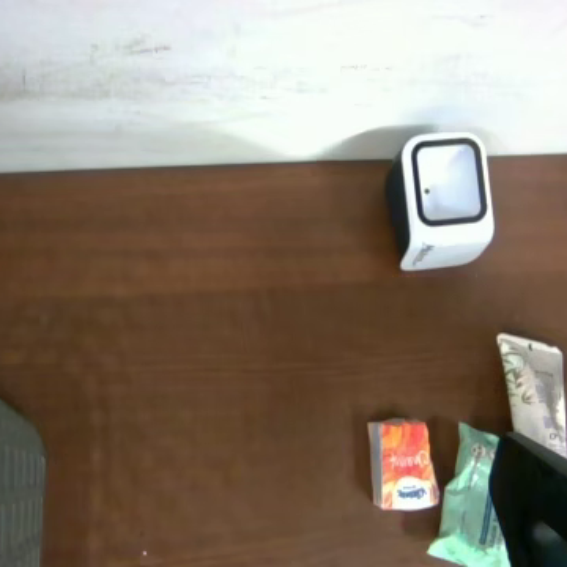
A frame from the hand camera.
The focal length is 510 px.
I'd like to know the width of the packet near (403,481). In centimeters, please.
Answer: Somewhere near 5.4 cm.
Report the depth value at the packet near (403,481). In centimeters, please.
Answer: About 45.9 cm from the camera.
